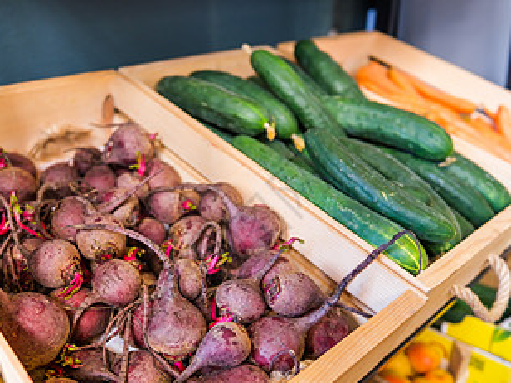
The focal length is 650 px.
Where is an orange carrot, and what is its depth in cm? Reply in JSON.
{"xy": [442, 96], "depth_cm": 119.4}
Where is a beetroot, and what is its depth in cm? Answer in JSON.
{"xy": [294, 330], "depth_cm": 65.7}
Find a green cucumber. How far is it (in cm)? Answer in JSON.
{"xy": [337, 204], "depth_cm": 77.9}
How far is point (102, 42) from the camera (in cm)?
103.7
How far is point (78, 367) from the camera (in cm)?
64.6
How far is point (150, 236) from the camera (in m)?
0.752
